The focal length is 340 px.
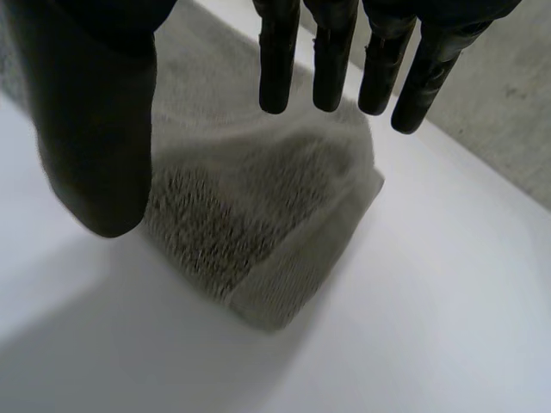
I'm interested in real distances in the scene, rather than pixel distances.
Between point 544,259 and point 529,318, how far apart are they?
135mm

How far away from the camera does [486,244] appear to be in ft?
1.37

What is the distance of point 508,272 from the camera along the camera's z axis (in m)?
0.40

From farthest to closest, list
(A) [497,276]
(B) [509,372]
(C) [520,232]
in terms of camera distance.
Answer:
(C) [520,232] → (A) [497,276] → (B) [509,372]

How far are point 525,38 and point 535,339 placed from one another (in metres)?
0.43

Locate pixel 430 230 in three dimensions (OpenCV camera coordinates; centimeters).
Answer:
(18.1, 3.0, 38.6)

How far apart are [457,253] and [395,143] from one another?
166mm

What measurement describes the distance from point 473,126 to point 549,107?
10.1cm

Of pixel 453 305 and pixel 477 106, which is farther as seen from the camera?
pixel 477 106

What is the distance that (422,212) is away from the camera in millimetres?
397

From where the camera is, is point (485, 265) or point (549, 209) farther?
point (549, 209)

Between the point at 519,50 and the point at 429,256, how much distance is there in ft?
1.27

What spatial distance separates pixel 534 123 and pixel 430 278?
377mm

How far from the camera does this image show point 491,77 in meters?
0.54

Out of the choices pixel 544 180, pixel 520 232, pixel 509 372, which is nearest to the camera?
pixel 509 372

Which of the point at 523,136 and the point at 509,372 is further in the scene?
the point at 523,136

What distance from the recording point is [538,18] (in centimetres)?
48.6

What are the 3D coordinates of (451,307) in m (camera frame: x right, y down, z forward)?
(0.172, 0.100, 0.323)

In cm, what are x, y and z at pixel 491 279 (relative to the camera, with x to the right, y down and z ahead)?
(24.5, 8.5, 37.7)

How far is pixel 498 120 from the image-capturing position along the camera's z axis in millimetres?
551

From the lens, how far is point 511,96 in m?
0.53

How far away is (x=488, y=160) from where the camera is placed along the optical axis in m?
0.58

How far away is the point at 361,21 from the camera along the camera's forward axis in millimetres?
603
